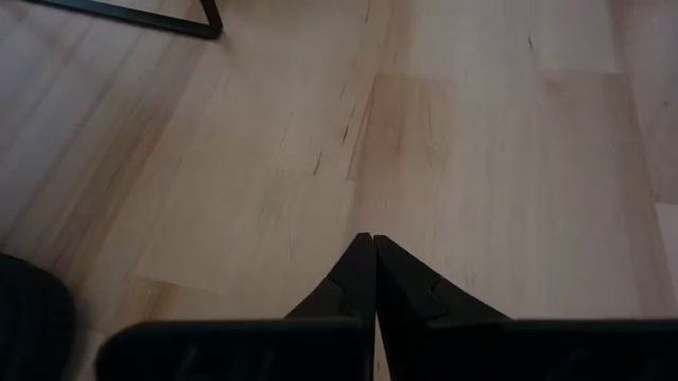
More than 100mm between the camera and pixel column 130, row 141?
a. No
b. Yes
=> b.
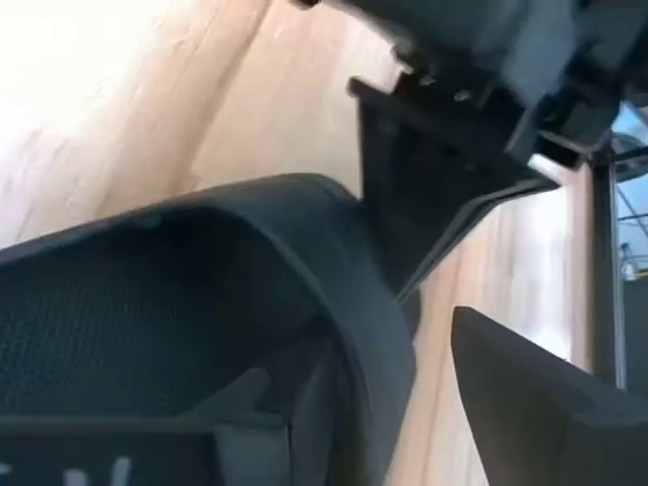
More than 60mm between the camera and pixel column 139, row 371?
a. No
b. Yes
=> b.
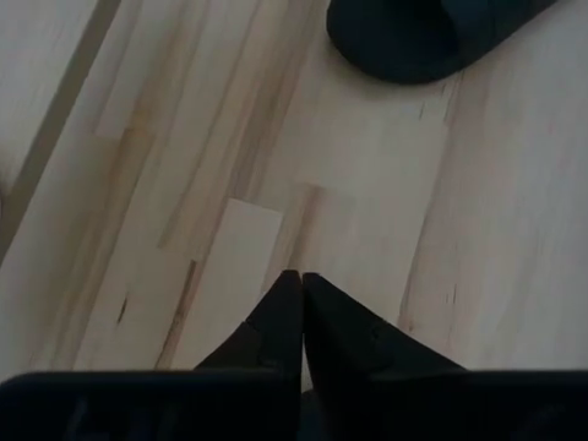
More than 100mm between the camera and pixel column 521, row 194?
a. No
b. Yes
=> b.
